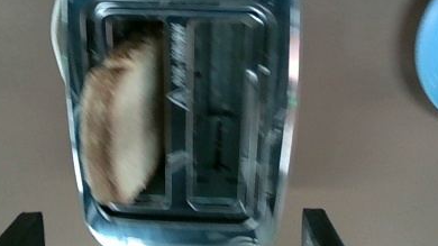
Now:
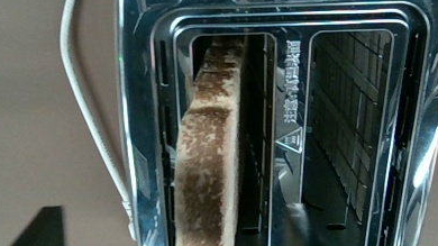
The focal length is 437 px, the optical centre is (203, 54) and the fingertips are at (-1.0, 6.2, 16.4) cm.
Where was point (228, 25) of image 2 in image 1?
[134, 12]
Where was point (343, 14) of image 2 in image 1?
[212, 9]
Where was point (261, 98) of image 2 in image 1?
[163, 67]
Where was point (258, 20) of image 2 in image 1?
[154, 10]
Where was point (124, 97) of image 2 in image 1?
[65, 57]
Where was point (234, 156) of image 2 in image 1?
[139, 106]
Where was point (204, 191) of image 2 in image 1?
[99, 117]
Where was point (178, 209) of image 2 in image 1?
[83, 129]
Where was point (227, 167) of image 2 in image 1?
[120, 106]
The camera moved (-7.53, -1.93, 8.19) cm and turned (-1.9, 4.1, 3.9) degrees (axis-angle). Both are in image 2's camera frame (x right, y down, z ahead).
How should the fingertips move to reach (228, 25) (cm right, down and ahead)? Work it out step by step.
Match in image 1: (134, 12)
Lens distortion: small
Corrected for the turn = (134, 12) rotated by (1.9, -4.1, -3.9) degrees = (98, 3)
Shift in x = 98 - 228 = -130 px
Pixels from centre = 98 - 203 = -105 px
Depth = (focal length * move right - pixels from centre * move ahead) / shift = (437 * (-7.53) - (-105) * 8.19) / (-130) = (-3290.61 - (-859.95)) / (-130) = -2430.66 / (-130) = 18.7 cm
Right of the camera = (x - centre x) * depth / focal length = (228 - 203) * 18.7 / 437 = 1.1 cm
Down from the camera = (y - centre y) * depth / focal length = (25 - 54) * 18.7 / 437 = -1.2 cm
Offset = (right, down, depth) - fingertips = (1.1, -1.2, 18.7) - (-1.0, 6.2, 16.4) = (2.1, -7.4, 2.3) cm
Would closing now pinch that exact spot? no
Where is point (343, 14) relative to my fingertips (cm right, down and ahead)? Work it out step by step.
Match in image 1: (212, 9)
Lens distortion: small
Corrected for the turn = (212, 9) rotated by (1.9, -4.1, -3.9) degrees = (177, -5)
Shift in x = 177 - 343 = -166 px
Pixels from centre = 177 - 203 = -26 px
Depth = (focal length * move right - pixels from centre * move ahead) / shift = (437 * (-7.53) - (-26) * 8.19) / (-166) = (-3290.61 - (-212.94)) / (-166) = -3077.67 / (-166) = 18.5 cm
Right of the camera = (x - centre x) * depth / focal length = (343 - 203) * 18.5 / 437 = 5.9 cm
Down from the camera = (y - centre y) * depth / focal length = (14 - 54) * 18.5 / 437 = -1.7 cm
Offset = (right, down, depth) - fingertips = (5.9, -1.7, 18.5) - (-1.0, 6.2, 16.4) = (6.9, -7.9, 2.1) cm
Would closing now pinch that exact spot? no
